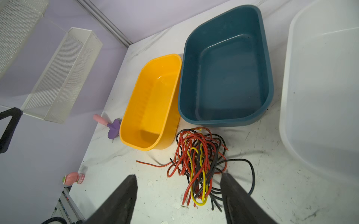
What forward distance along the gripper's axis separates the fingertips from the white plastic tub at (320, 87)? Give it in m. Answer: about 0.128 metres
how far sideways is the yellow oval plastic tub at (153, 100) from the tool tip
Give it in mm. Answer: 73 millimetres left
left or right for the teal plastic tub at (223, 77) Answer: right
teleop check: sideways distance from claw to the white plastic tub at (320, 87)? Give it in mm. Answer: 229 millimetres right
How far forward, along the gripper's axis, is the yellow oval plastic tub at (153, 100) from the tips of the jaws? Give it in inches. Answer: about 12.4 inches
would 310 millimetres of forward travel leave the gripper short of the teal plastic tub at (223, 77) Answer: no
